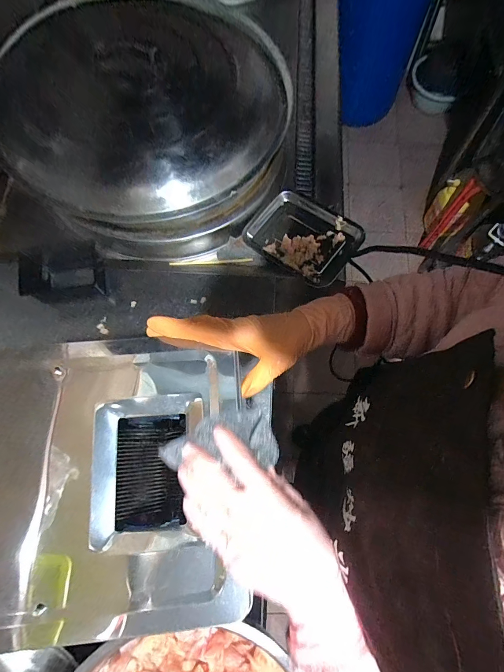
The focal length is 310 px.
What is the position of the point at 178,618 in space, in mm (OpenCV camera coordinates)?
(-65, 253, 250)

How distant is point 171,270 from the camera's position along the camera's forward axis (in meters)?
0.78

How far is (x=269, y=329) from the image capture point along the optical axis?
33.4 cm

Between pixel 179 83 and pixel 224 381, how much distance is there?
2.342ft

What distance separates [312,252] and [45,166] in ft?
1.84

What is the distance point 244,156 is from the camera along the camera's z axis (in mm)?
724

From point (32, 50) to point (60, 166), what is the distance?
22.2 cm

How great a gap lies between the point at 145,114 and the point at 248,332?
589 millimetres

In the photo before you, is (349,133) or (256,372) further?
(349,133)

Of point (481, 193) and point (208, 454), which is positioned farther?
point (481, 193)

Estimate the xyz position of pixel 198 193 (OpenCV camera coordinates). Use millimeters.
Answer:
(-97, -270, 689)

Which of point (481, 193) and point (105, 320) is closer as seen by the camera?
point (105, 320)

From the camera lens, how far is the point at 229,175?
0.69 m

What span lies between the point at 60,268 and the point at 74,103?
12.05 inches

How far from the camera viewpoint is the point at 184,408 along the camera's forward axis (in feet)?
1.08

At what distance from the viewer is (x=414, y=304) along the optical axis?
0.34 m

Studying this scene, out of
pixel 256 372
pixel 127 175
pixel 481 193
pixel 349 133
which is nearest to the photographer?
pixel 256 372

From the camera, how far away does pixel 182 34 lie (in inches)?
31.11

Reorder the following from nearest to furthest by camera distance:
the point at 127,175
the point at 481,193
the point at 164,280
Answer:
the point at 127,175 → the point at 164,280 → the point at 481,193

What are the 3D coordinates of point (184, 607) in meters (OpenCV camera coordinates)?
(-0.060, 0.245, 0.253)

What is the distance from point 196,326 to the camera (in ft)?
1.10

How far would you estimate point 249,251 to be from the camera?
793 millimetres

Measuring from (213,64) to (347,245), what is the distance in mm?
479
